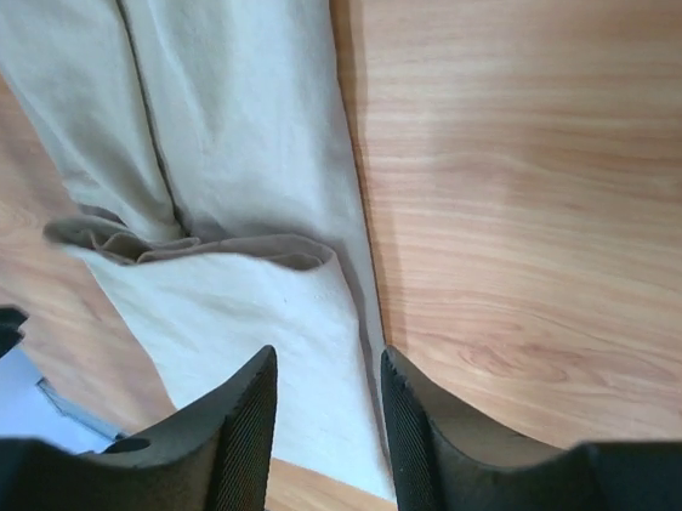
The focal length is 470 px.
Query: The tan cloth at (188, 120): left or right of the hand?
Result: left
Query: In the approach direction, what's the distance between the fingertips and the tan cloth in centimeters?
Result: approx. 11.7 centimeters
